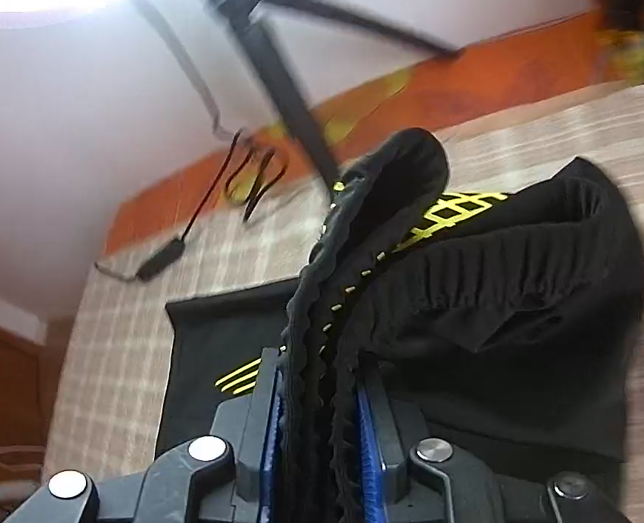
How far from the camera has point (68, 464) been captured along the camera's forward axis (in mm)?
414

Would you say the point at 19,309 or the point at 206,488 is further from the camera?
the point at 19,309

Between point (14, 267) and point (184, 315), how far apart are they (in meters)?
0.91

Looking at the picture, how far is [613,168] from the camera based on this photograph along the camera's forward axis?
0.672 feet

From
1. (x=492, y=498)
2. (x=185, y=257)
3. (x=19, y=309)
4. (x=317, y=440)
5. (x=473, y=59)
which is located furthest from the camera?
(x=19, y=309)

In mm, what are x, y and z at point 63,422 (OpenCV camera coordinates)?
(-311, 199, 465)

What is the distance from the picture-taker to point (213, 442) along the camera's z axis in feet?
0.27

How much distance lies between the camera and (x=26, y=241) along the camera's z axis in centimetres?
80.4

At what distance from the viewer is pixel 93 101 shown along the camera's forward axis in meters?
0.42

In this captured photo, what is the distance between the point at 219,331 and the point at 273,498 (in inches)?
10.20

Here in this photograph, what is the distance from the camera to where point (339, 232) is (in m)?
0.11

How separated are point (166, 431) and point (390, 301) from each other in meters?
0.27

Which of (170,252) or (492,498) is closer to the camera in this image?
(492,498)

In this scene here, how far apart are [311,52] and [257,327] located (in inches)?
8.72

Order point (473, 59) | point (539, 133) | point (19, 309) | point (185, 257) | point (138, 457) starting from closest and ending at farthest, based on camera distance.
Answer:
point (539, 133), point (473, 59), point (138, 457), point (185, 257), point (19, 309)

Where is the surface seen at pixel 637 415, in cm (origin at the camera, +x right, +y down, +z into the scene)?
(13.7, 6.8, 15.5)

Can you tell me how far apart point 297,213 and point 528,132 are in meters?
0.18

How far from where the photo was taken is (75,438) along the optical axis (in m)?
0.43

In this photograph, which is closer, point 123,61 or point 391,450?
point 391,450

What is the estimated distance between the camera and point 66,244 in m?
0.79

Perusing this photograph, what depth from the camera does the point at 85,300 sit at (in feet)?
1.86

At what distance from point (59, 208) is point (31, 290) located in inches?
26.35

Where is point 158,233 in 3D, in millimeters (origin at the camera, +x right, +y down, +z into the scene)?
(-186, -31, 495)
